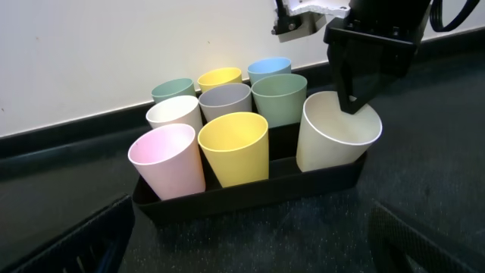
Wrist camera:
Question: I'm about to grab the pink cup near x=167, y=164. How wide is it, in inches? Answer in a sentence.
Answer: Side to side, the width of the pink cup near x=167, y=164 is about 2.7 inches.

Question: I want to know how far the cream cup near x=326, y=140 is from the black tray near x=250, y=192. In inches, please. Answer in a sentence.
Answer: Between the cream cup near x=326, y=140 and the black tray near x=250, y=192, the distance is 3.8 inches.

